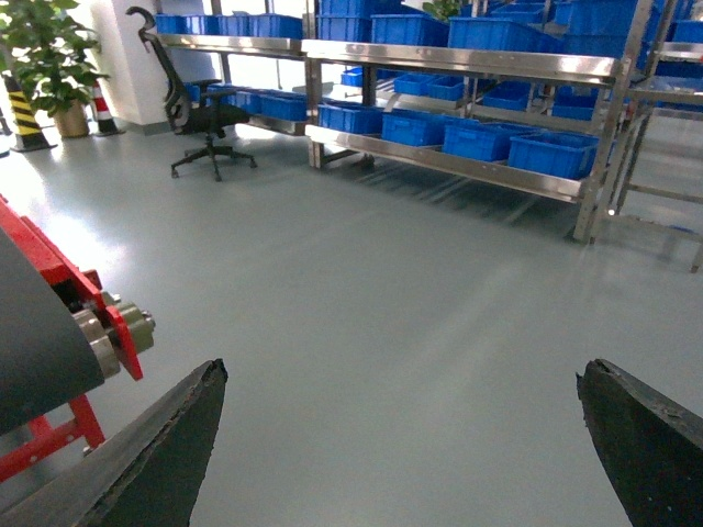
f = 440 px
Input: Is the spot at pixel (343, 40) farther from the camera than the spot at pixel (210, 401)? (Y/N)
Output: Y
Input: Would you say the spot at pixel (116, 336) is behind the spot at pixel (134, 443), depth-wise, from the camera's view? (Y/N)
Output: Y
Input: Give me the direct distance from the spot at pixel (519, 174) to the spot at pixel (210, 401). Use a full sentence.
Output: In the real scene, the spot at pixel (519, 174) and the spot at pixel (210, 401) are separated by 2427 mm, point to point.
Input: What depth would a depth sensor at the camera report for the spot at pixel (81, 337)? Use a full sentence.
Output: Measured from the camera, the spot at pixel (81, 337) is 475 mm away.
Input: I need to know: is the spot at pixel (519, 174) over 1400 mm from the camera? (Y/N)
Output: Y
